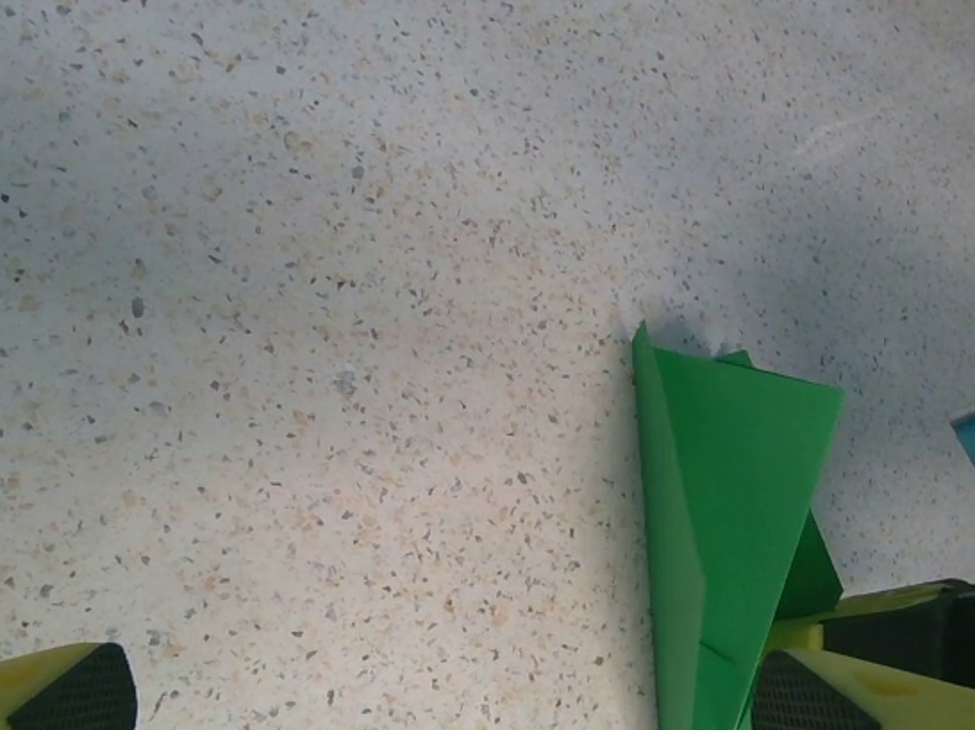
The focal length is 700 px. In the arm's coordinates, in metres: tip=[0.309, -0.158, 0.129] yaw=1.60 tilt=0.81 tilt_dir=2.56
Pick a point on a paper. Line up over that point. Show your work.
Paper: pixel (736, 436)
Spot straight below the gripper: (226, 606)
Error right in the picture ~ 0.164 m
Error up in the picture ~ 0.055 m
Picture right, in the arm's axes = (cos(yaw), sin(yaw)) = (cos(1.60), sin(1.60)) = (-0.029, 1.000)
Picture up, in the arm's axes = (-sin(yaw), cos(yaw)) = (-1.000, -0.029)
Move = error right * picture right + error up * picture up = 0.164 * (-0.029, 1.000) + 0.055 * (-1.000, -0.029) = (-0.060, 0.162) m
Target = tip + move = (0.309, -0.158) + (-0.060, 0.162) = (0.249, 0.004) m
Length of the move = sqrt((-0.060)**2 + 0.162**2) = 0.173 m
Lined up to begin with (within 0.02 m)? 0.173 >= 0.02, so no
